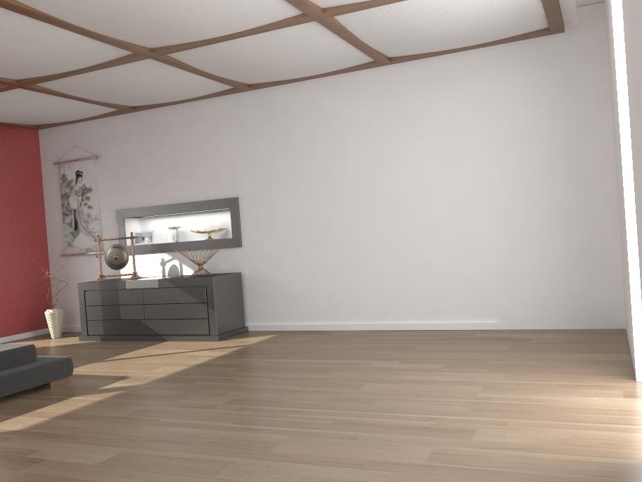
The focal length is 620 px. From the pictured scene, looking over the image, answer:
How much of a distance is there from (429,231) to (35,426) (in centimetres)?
349

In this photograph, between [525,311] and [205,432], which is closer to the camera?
[205,432]

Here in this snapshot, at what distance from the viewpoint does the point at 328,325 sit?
19.7 ft

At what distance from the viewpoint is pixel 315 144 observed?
19.7 ft

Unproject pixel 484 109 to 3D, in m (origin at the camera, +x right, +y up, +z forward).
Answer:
(1.40, 1.13, 5.32)

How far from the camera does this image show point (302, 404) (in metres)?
3.44

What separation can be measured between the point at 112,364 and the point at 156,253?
77.7 inches

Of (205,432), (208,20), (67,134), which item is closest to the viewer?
(205,432)

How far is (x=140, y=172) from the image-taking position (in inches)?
271

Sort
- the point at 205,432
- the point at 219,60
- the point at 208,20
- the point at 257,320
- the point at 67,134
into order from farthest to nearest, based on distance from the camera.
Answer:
the point at 67,134, the point at 257,320, the point at 219,60, the point at 208,20, the point at 205,432

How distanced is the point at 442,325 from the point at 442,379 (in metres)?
1.82

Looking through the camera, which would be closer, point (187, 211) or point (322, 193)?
point (322, 193)

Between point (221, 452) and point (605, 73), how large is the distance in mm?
4133

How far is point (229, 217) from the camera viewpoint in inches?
265

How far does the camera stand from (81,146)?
7.22 meters

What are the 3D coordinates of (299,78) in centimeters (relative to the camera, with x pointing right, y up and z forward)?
(-19, 148, 571)

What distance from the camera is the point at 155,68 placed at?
5.08m

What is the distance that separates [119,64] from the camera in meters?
4.88

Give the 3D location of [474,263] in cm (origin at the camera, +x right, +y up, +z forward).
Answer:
(134, -20, 541)

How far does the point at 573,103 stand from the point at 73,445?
435cm

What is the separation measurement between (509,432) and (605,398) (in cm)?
72

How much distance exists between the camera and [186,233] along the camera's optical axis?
6.97 metres

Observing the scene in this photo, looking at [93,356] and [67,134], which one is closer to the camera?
[93,356]
